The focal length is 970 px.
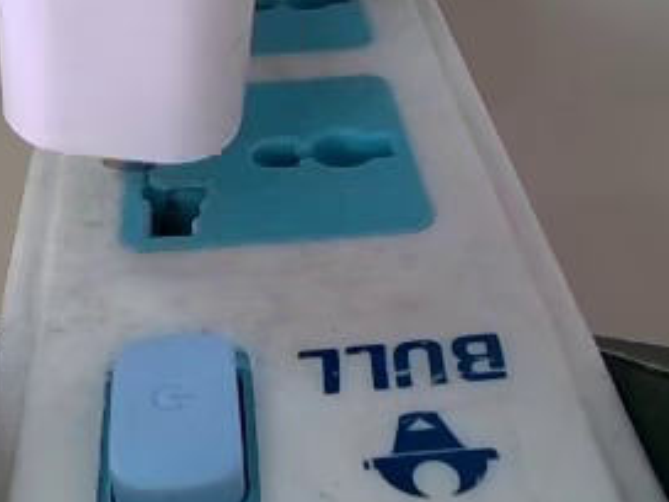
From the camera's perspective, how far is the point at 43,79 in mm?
87

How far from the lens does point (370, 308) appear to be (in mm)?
89

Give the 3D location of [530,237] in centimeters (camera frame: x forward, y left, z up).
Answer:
(9.8, -1.9, 0.1)

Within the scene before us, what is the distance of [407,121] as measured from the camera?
0.11 meters

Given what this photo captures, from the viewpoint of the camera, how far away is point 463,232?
0.321 ft

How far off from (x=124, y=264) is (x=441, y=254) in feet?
0.10

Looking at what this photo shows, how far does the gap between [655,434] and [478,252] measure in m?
0.02

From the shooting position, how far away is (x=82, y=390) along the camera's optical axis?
0.266 ft

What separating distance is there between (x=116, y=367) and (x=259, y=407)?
12 millimetres

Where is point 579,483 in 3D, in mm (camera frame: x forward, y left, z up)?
(75, -18, -17)

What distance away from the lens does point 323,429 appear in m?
0.08

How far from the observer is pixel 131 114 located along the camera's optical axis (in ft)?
0.30

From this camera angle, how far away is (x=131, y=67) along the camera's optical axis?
87 millimetres

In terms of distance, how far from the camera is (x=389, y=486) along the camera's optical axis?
0.07 metres

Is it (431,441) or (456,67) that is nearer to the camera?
(431,441)

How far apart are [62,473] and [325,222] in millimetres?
38

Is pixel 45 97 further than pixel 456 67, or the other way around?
pixel 456 67

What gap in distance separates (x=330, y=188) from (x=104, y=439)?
3.9 centimetres

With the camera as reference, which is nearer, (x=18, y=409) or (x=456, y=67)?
(x=18, y=409)

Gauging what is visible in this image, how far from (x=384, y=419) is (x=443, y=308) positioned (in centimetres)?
1.4

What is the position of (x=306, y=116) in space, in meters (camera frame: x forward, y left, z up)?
(0.113, 0.003, 0.015)
